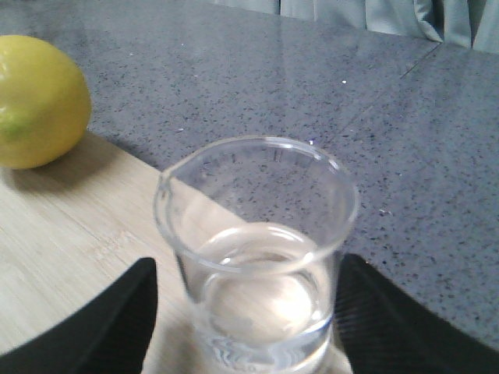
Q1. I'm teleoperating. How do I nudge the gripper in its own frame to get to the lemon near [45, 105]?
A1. left by 0.092 meters; up by 0.041 meters; forward by 0.076 meters

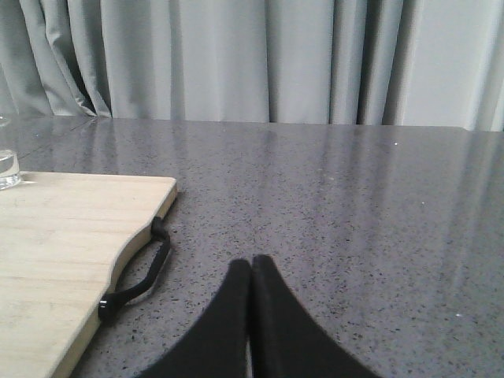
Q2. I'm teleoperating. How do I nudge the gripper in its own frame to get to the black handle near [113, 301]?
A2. left by 0.083 meters; down by 0.077 meters; forward by 0.093 meters

